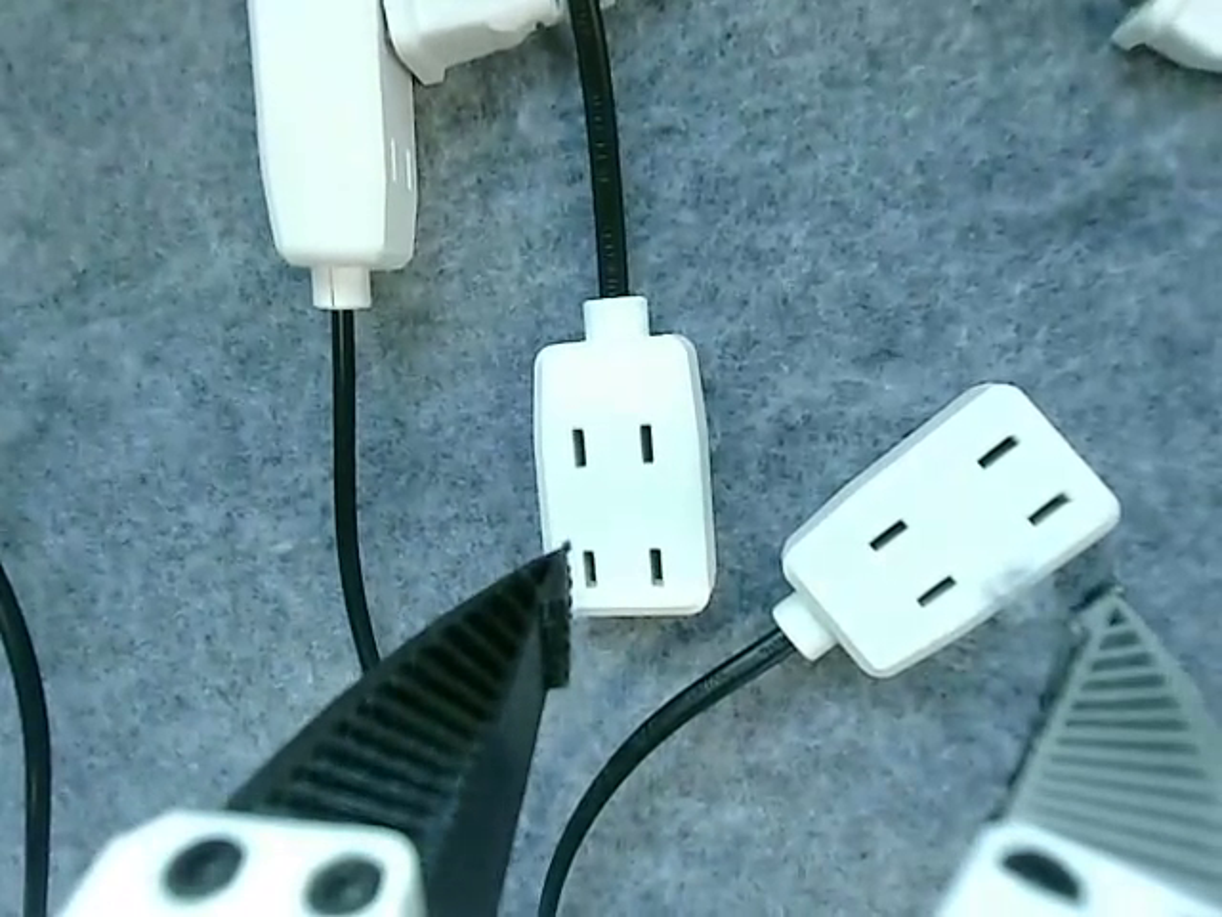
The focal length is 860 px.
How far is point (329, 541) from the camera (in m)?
0.192
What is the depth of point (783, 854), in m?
0.179
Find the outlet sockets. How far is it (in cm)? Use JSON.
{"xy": [625, 501], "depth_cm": 16.3}
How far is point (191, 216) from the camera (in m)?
0.193
